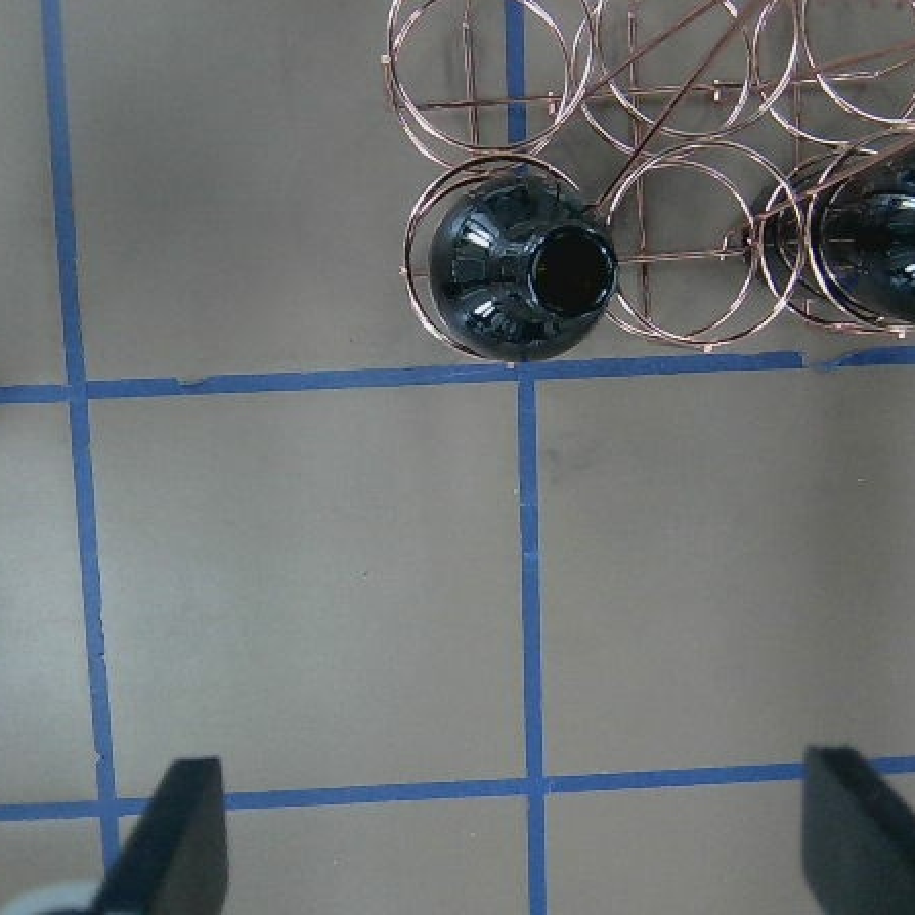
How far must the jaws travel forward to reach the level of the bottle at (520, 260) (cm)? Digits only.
12.0
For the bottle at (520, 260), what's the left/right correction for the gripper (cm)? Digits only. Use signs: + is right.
1.2
